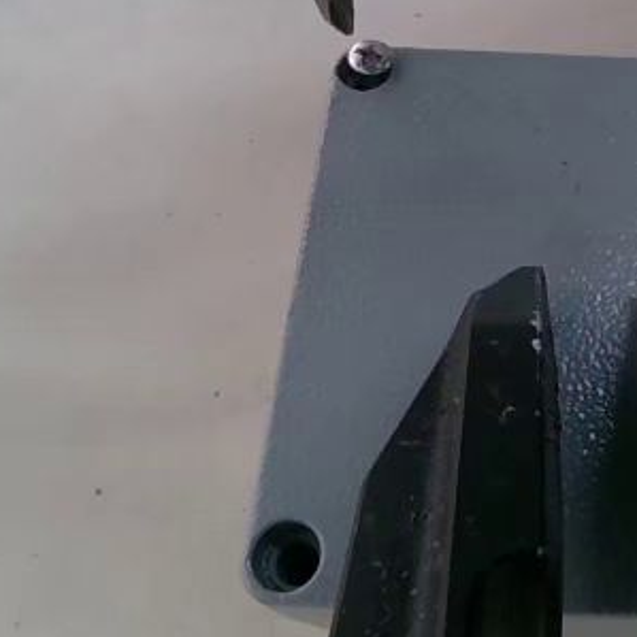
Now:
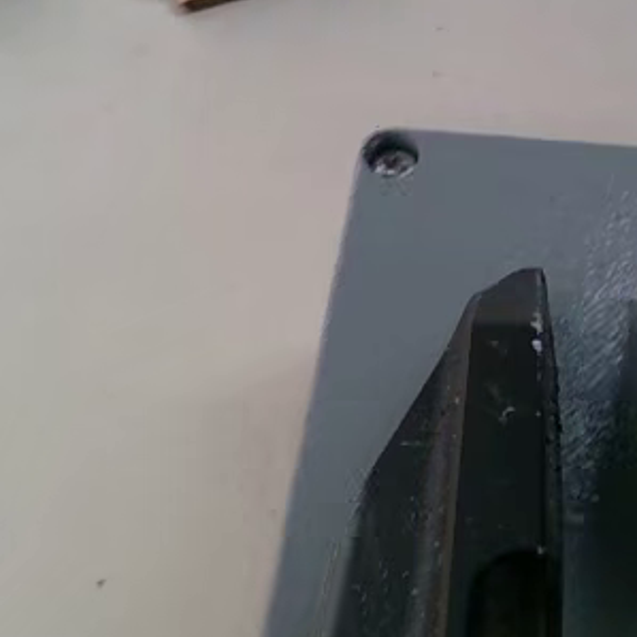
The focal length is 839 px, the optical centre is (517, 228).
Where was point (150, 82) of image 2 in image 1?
[140, 30]
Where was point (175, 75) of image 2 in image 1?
[164, 24]
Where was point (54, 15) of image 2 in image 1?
out of view
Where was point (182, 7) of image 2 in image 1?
out of view
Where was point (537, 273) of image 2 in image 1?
on the gripper
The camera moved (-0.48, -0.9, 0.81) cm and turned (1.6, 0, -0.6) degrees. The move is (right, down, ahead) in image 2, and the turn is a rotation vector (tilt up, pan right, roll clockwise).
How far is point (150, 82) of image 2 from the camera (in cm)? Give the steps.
Match in image 1: (140, 30)
Lens distortion: small
Without the rotation = (140, 30) rotated by (-1.6, 0, 0.6) degrees = (144, 51)
Disparity in y = 51 − 82 = -31 px
Pixels from centre = 51 − 228 = -177 px
Depth = (focal length × move down − pixels from centre × move ahead) / disparity = (839 × (-0.9) − (-177) × 0.81) / (-31) = (-755.1 − (-143.37)) / (-31) = -611.73 / (-31) = 19.7 cm
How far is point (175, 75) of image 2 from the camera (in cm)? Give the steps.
Match in image 1: (164, 24)
Lens distortion: small
Without the rotation = (164, 24) rotated by (-1.6, 0, 0.6) degrees = (168, 45)
Disparity in y = 45 − 75 = -30 px
Pixels from centre = 45 − 228 = -183 px
Depth = (focal length × move down − pixels from centre × move ahead) / disparity = (839 × (-0.9) − (-183) × 0.81) / (-30) = (-755.1 − (-148.23)) / (-30) = -606.87 / (-30) = 20.2 cm
